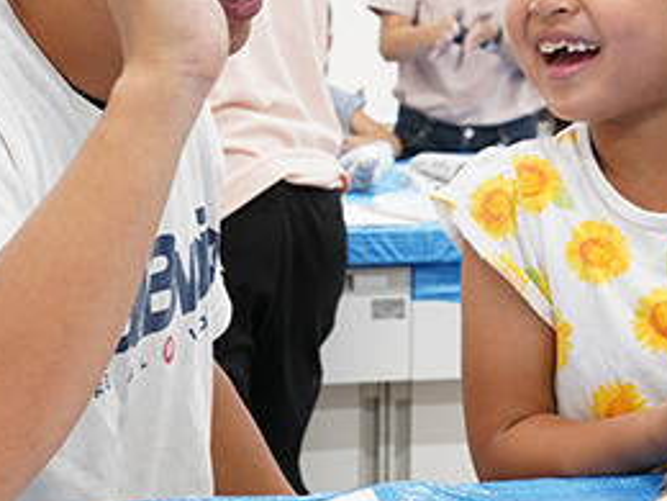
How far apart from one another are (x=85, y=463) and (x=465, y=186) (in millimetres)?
443

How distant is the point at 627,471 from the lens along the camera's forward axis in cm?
111

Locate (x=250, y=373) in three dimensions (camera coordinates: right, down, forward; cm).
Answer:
(-11, 17, 213)

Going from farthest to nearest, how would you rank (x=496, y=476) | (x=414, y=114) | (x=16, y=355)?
(x=414, y=114)
(x=496, y=476)
(x=16, y=355)

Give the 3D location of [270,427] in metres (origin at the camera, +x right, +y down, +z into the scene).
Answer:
(-0.08, 0.24, 2.17)

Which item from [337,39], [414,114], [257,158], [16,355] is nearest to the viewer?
[16,355]

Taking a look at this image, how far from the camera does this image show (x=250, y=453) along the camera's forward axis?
1.25m

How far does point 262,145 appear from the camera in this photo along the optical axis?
2.06 meters

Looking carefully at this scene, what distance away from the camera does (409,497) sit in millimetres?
943

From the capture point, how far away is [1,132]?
969 millimetres

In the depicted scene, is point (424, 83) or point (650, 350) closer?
point (650, 350)

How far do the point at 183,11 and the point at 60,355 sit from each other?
193mm

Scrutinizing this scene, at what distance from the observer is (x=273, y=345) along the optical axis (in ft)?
6.95

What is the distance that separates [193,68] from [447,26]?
2526mm

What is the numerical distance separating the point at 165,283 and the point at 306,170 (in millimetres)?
936

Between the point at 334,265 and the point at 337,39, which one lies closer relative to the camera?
the point at 334,265

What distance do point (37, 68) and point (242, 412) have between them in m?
0.35

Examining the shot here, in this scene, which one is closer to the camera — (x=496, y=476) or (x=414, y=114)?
(x=496, y=476)

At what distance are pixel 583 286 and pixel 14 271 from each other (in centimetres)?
59

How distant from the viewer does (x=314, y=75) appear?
211cm

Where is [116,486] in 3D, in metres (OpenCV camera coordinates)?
(-0.14, 0.16, 1.08)

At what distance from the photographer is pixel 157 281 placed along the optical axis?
111cm

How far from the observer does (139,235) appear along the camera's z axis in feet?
2.76
